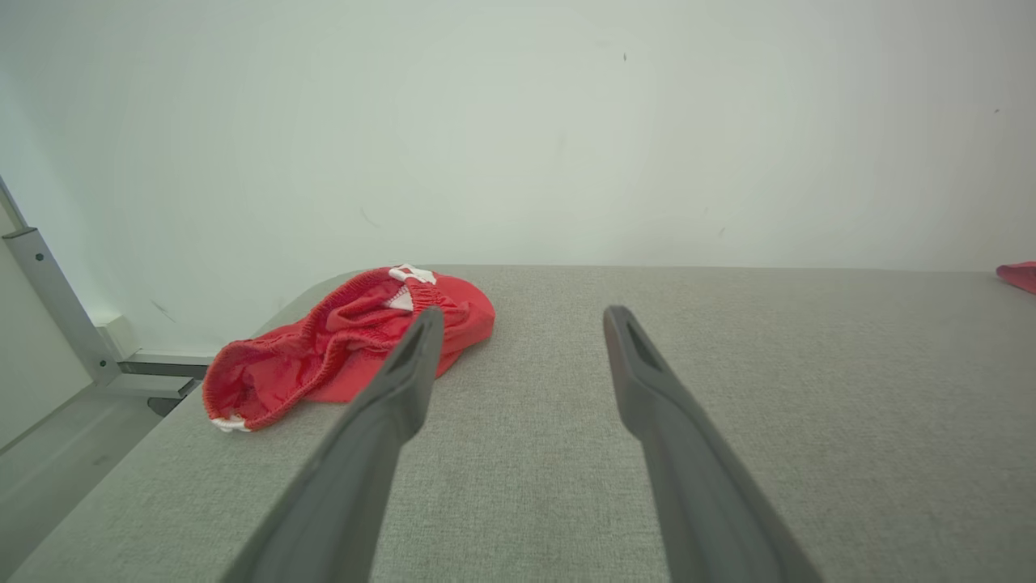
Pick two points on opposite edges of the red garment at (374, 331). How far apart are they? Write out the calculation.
Real size ~ 21.6 cm
Endpoints: (204, 382), (487, 299)
Size in the image = sqrt((487 - 204)**2 + (382 - 299)**2) = 295 px
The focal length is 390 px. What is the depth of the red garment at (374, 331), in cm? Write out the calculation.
Distance from the camera = focal length * real size / size in the image = 390 * 21.6 / 295 = 28.6 cm
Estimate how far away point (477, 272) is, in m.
0.48
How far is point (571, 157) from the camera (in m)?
0.59
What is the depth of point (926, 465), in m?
0.22
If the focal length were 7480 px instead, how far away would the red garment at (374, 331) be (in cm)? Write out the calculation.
Distance from the camera = focal length * real size / size in the image = 7480 * 21.6 / 295 = 547.7 cm
